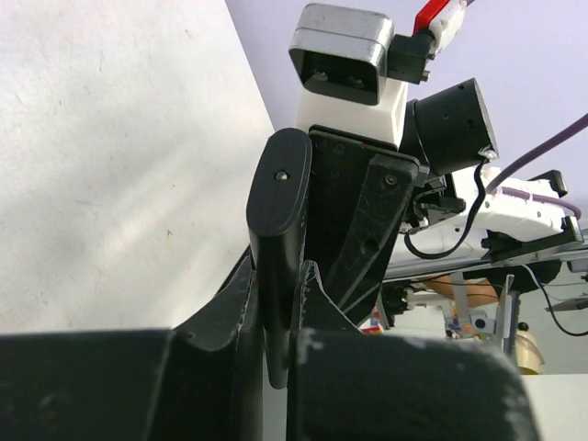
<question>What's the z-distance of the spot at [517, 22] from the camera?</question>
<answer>599 mm</answer>
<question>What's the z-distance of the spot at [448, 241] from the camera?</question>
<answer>476 mm</answer>
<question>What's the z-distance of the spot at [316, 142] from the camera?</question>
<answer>189 mm</answer>
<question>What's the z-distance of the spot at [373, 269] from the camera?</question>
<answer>206 mm</answer>
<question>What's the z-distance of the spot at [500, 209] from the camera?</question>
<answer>360 mm</answer>
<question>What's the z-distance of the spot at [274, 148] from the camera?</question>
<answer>99 mm</answer>
